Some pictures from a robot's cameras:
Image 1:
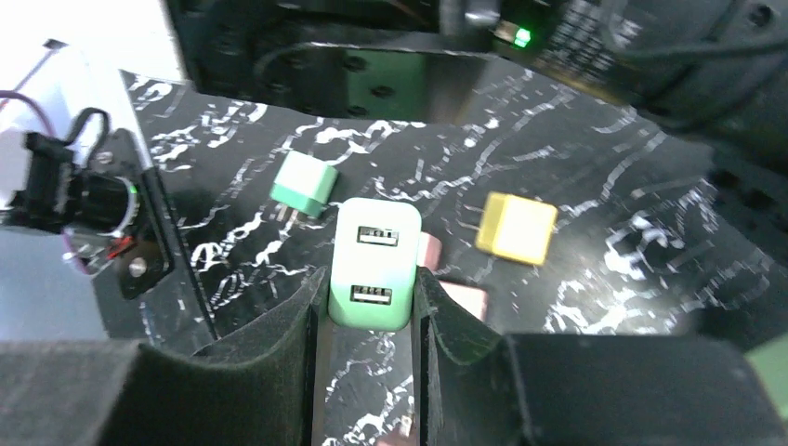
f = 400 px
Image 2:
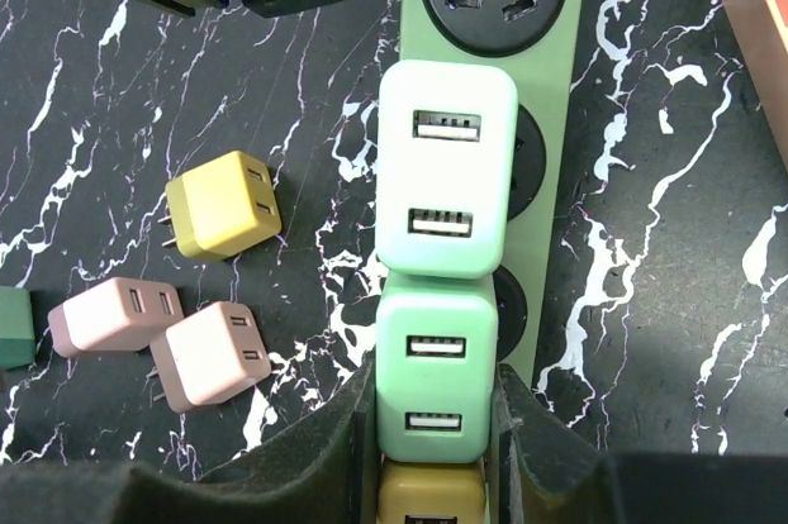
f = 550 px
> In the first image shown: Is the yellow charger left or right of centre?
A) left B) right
B)
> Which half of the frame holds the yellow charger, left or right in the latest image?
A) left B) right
A)
